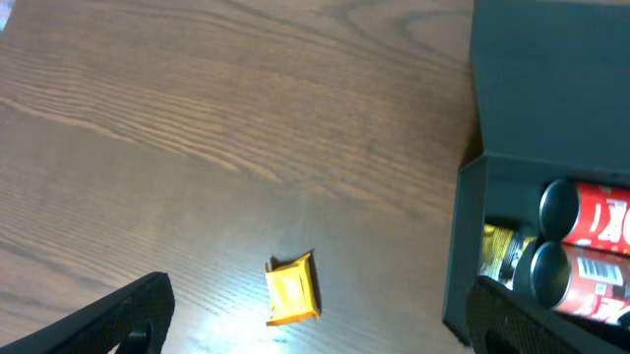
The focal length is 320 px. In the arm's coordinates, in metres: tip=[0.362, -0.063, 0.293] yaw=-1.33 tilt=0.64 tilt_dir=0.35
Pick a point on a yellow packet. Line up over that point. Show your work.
Yellow packet: at (289, 284)
Where the gripper would land: (337, 249)
Gap right in the image ~ -0.054 m
Gap up in the image ~ -0.038 m
Image right, in the arm's axes = (cos(yaw), sin(yaw)) = (cos(-1.33), sin(-1.33)) = (0.238, -0.971)
Image up, in the arm's axes = (-sin(yaw), cos(yaw)) = (0.971, 0.238)
Move = gap right * image right + gap up * image up = -0.054 * (0.238, -0.971) + (-0.038) * (0.971, 0.238) = (-0.050, 0.043) m
New position = tip + move = (0.362, -0.063) + (-0.050, 0.043) = (0.312, -0.020) m
Length of the move = sqrt((-0.050)**2 + 0.043**2) = 0.066 m
Lined up before moving (within 0.02 m)? 0.066 >= 0.02, so no
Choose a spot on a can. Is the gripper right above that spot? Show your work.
Can: at (585, 211)
Where the gripper would land: (337, 249)
Gap right in the image ~ 0.237 m
Gap up in the image ~ 0.040 m
Image right, in the arm's axes = (cos(yaw), sin(yaw)) = (cos(-1.33), sin(-1.33)) = (0.238, -0.971)
Image up, in the arm's axes = (-sin(yaw), cos(yaw)) = (0.971, 0.238)
Move = gap right * image right + gap up * image up = 0.237 * (0.238, -0.971) + 0.040 * (0.971, 0.238) = (0.095, -0.221) m
New position = tip + move = (0.362, -0.063) + (0.095, -0.221) = (0.457, -0.284) m
Length of the move = sqrt(0.095**2 + (-0.221)**2) = 0.241 m
Lined up (within 0.02 m)? 0.241 >= 0.02, so no
